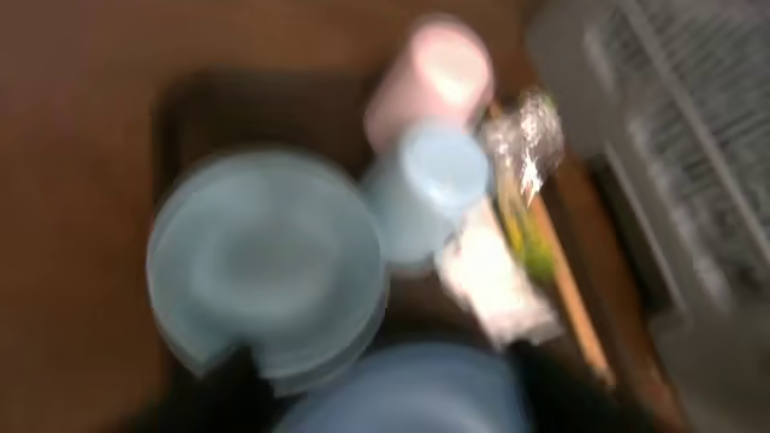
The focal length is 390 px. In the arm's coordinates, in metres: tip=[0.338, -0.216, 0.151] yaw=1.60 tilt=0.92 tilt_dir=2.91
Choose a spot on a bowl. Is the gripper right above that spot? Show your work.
Bowl: at (266, 260)
Spot straight below the gripper: (312, 372)
Gap right in the image: about -0.027 m
Gap up in the image: about 0.067 m
Image right, in the arm's axes = (cos(yaw), sin(yaw)) = (cos(1.60), sin(1.60)) = (-0.029, 1.000)
Image up, in the arm's axes = (-sin(yaw), cos(yaw)) = (-1.000, -0.029)
Move = gap right * image right + gap up * image up = -0.027 * (-0.029, 1.000) + 0.067 * (-1.000, -0.029) = (-0.066, -0.029) m
Target = tip + move = (0.338, -0.216) + (-0.066, -0.029) = (0.272, -0.245) m
Distance to move = sqrt((-0.066)^2 + (-0.029)^2) = 0.072 m
Lined up (within 0.02 m)? 0.072 >= 0.02, so no
